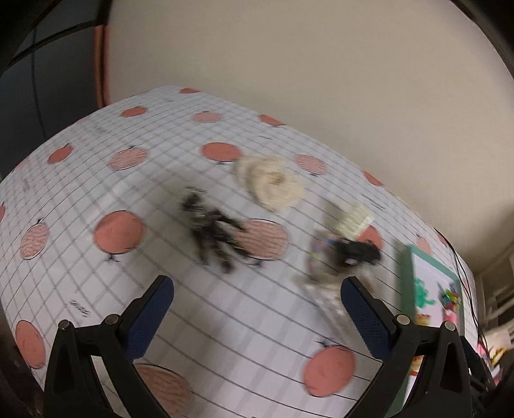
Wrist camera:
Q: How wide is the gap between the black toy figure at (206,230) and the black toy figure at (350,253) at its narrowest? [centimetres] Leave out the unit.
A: 10.7
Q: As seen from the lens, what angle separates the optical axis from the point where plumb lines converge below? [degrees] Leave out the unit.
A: 42
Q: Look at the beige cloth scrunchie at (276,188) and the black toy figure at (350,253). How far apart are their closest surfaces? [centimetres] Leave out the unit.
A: 7.7
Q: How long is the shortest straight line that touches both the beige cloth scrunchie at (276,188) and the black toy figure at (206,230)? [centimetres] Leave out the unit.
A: 5.7
